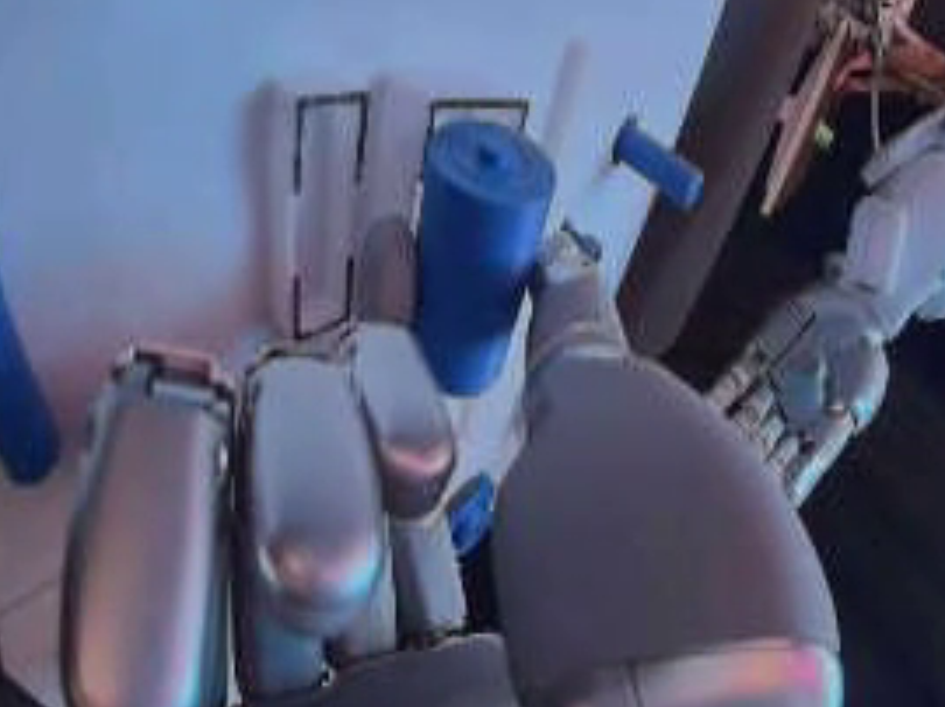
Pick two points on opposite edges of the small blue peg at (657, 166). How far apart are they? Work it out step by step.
Actual span ≈ 4.5 cm
Edges: (617, 135), (698, 197)
Span in pixels = √((698 − 617)² + (197 − 135)²) = 102 px
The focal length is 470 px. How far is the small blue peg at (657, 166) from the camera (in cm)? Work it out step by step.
Distance from the camera = focal length × actual span ÷ span in pixels = 470 × 4.5 ÷ 102 = 20.7 cm
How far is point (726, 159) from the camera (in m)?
0.42
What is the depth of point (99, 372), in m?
0.10
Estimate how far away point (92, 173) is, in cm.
7.5
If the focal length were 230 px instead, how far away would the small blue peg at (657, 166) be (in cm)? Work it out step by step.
Distance from the camera = focal length × actual span ÷ span in pixels = 230 × 4.5 ÷ 102 = 10.1 cm
